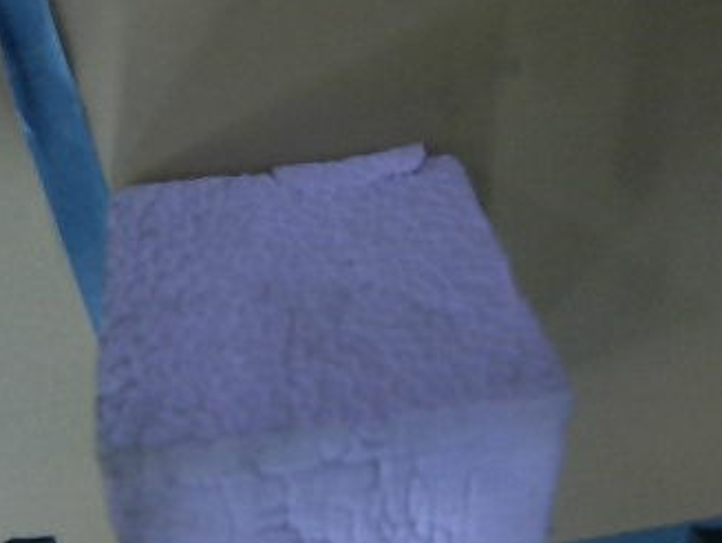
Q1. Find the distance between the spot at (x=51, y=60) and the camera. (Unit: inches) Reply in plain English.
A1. The distance between the lens and the spot at (x=51, y=60) is 5.9 inches.

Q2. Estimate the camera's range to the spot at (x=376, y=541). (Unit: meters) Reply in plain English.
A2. The camera sees the spot at (x=376, y=541) at a depth of 0.132 meters.

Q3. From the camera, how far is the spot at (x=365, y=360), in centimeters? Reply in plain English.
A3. The camera is separated from the spot at (x=365, y=360) by 13.0 centimeters.

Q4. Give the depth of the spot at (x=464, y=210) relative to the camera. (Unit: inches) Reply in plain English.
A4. From the lens, the spot at (x=464, y=210) is about 6.2 inches away.

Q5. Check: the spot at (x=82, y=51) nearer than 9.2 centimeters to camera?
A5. no

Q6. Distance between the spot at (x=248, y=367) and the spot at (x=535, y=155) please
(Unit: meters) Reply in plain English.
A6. From the spot at (x=248, y=367) to the spot at (x=535, y=155) it is 0.069 meters.

